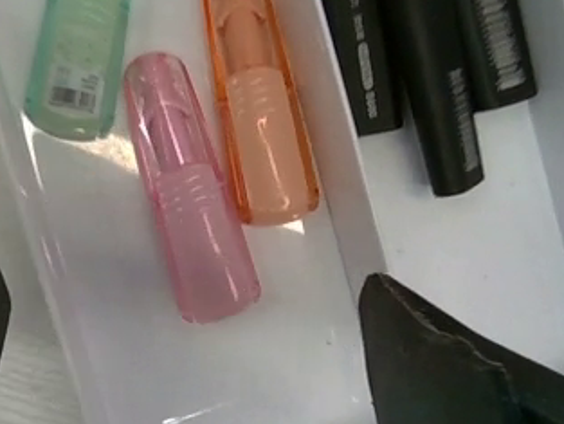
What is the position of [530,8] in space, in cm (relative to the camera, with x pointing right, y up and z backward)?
(8.1, 6.6, -23.8)

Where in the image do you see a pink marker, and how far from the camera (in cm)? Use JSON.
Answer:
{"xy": [195, 202], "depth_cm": 21.7}

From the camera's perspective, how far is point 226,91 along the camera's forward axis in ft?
0.727

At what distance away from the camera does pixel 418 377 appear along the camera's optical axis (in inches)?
4.19

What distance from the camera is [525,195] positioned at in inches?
10.05

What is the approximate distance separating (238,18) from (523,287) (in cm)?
13.5

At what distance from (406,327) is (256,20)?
136 mm

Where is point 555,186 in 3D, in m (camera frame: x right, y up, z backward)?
(0.094, 0.009, -0.253)

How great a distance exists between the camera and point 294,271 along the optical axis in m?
0.237

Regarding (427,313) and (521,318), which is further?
(521,318)

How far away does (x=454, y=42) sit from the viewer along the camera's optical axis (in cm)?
22.8

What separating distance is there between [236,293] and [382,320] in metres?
0.098

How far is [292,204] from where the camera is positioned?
22.4cm

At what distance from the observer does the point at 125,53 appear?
0.732ft

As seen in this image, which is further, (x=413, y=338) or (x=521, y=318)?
(x=521, y=318)

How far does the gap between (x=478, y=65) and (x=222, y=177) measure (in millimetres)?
91

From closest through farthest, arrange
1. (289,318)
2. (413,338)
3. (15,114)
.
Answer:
(413,338), (15,114), (289,318)

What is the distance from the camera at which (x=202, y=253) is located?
0.711 feet
